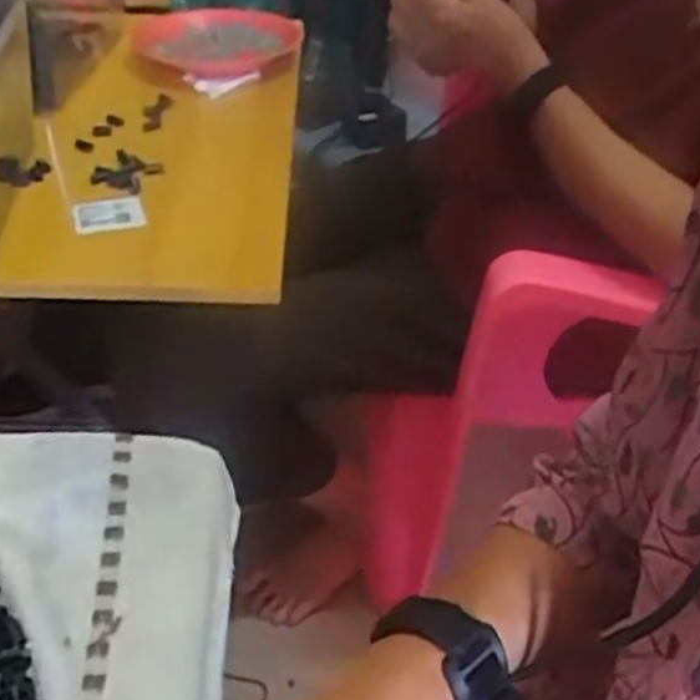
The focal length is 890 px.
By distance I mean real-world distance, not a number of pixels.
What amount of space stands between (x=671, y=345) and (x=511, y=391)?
0.48 meters

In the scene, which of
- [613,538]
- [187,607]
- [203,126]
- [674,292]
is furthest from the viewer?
[203,126]

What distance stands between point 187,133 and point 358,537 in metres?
0.49

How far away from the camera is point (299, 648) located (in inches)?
39.81

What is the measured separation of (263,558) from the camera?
3.347 feet

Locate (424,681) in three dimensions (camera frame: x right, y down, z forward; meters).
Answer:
(0.031, 0.141, 0.380)

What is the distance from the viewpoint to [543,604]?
0.42 meters

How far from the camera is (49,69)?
3.126ft

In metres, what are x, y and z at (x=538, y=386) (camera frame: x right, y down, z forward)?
(0.178, 0.035, 0.840)

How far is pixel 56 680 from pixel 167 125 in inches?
23.84

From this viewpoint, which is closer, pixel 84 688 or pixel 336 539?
pixel 84 688

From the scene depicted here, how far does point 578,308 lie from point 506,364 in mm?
84

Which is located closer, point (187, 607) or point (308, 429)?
point (187, 607)

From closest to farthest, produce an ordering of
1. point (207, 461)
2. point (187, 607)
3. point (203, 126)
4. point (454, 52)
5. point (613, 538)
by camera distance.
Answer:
point (613, 538)
point (187, 607)
point (207, 461)
point (454, 52)
point (203, 126)

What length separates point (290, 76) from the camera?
1026 mm

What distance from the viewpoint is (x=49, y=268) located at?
0.84 m

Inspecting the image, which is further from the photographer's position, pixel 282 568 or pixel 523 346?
pixel 282 568

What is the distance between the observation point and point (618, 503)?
42.3 centimetres

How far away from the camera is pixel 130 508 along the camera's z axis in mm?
526

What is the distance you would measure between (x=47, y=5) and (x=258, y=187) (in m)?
0.40

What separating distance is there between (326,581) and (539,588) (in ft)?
2.13

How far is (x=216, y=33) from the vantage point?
1.03 m

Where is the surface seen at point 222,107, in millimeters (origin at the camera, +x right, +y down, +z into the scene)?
(-140, -266, 969)
